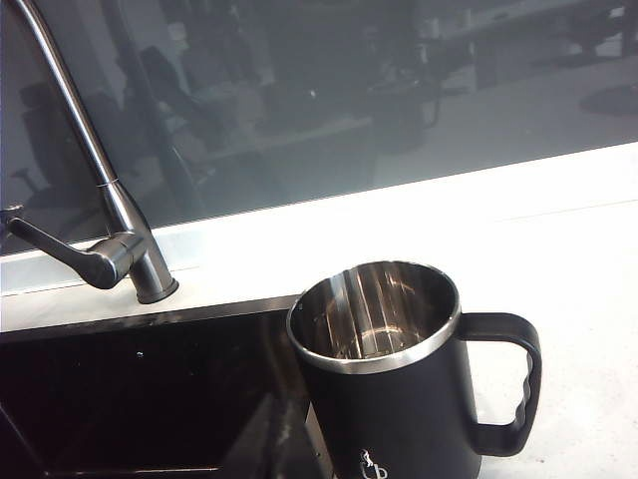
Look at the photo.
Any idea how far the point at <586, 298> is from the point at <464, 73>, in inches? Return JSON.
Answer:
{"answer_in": 9.5}
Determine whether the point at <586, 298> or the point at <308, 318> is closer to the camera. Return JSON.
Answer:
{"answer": "point at <308, 318>"}
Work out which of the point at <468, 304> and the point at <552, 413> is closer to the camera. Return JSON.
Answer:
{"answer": "point at <552, 413>"}
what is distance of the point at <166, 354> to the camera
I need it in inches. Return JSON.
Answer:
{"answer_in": 18.3}
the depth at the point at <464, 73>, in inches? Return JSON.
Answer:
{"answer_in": 17.8}
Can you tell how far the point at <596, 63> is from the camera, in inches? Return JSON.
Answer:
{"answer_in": 17.0}
